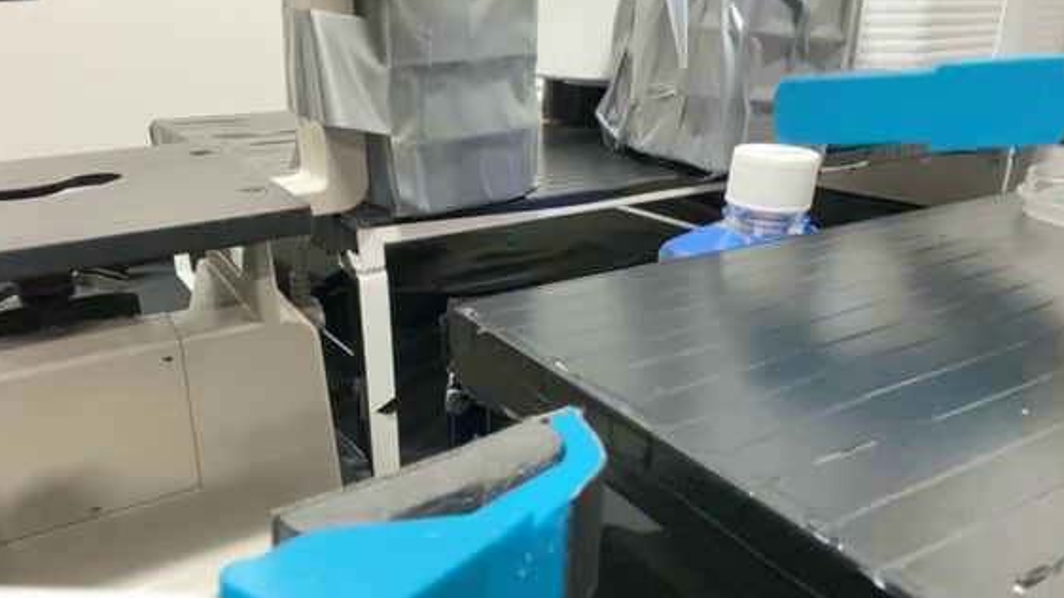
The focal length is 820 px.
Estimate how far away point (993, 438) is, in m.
0.195
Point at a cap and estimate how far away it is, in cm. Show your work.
Location: (773, 178)
Endpoints: (729, 170), (815, 184)
Size in the image = √((815 - 729)² + (184 - 170)²) = 87 px
True size ≈ 3.8 cm
Distance from the camera = focal length × true size / size in the image = 820 × 3.8 / 87 = 35.8 cm
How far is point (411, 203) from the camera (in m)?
0.402
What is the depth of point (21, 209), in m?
0.332
